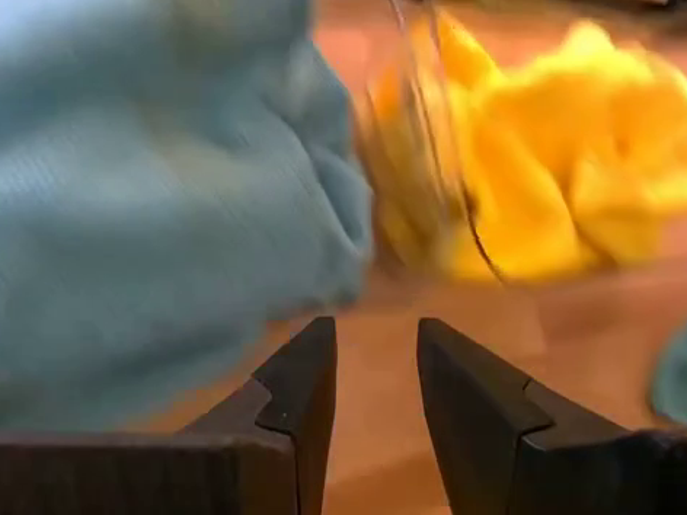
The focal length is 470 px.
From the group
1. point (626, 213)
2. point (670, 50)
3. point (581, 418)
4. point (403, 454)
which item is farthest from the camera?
point (670, 50)

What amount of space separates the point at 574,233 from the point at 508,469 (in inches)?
8.62

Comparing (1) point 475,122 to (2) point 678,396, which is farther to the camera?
(2) point 678,396

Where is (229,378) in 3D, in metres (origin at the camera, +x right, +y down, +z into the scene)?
(-0.062, 0.066, 0.256)

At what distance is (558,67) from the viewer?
23.8 centimetres

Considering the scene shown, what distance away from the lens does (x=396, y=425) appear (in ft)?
0.951

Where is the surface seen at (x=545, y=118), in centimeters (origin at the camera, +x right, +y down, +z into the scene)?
(10.4, -7.2, 24.3)

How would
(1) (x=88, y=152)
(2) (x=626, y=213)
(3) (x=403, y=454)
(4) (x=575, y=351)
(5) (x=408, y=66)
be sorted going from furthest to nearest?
(4) (x=575, y=351), (3) (x=403, y=454), (2) (x=626, y=213), (5) (x=408, y=66), (1) (x=88, y=152)

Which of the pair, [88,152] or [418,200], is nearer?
[88,152]

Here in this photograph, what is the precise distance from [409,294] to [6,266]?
0.737 feet

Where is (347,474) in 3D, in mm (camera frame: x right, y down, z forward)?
(2, 127, 273)

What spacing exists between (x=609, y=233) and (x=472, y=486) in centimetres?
23.4

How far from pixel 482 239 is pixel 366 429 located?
133mm

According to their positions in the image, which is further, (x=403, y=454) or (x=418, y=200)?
(x=403, y=454)

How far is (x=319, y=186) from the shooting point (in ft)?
0.614

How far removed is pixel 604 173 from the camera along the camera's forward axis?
24.8cm

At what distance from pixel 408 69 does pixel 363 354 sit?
6.44 inches

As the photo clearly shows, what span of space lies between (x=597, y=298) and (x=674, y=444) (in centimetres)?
38.0

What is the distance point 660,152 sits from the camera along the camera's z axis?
0.881ft

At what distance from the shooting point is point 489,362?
0.264ft

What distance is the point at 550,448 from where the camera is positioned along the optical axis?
54 mm

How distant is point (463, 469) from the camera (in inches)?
3.06

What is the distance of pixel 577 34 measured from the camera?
261 millimetres
